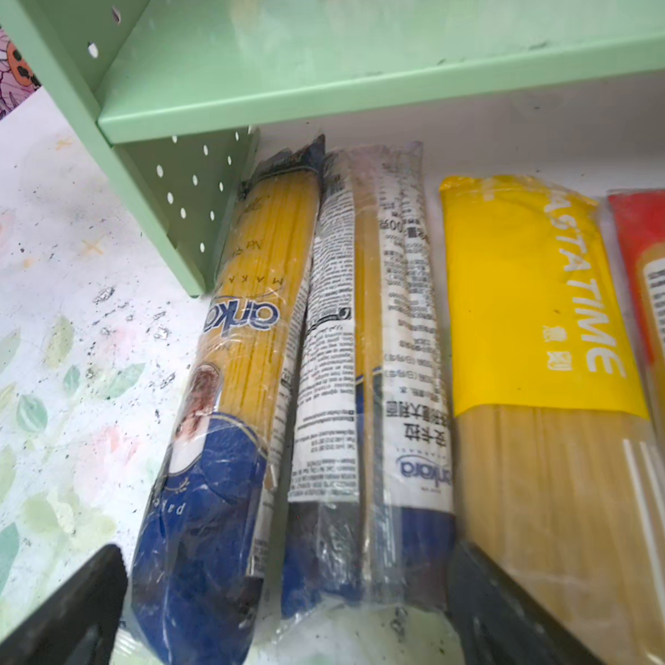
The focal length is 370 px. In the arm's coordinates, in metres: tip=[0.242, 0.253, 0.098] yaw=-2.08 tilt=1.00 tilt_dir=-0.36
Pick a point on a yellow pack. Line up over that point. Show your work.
Yellow pack: pixel (539, 333)
Where the gripper would land: (320, 570)
Offset right in the picture: about 0.105 m
Offset up in the picture: about 0.086 m
Picture right, in the arm's axes = (cos(yaw), sin(yaw)) = (cos(-2.08), sin(-2.08)) = (-0.487, -0.873)
Picture up, in the arm's axes = (-sin(yaw), cos(yaw)) = (0.873, -0.487)
Move = offset right * picture right + offset up * picture up = 0.105 * (-0.487, -0.873) + 0.086 * (0.873, -0.487) = (0.024, -0.134) m
Goal = tip + move = (0.242, 0.253) + (0.024, -0.134) = (0.266, 0.119) m
Length of the move = sqrt(0.024^2 + (-0.134)^2) = 0.136 m
Already lined up (within 0.02 m)? 0.136 >= 0.02, so no
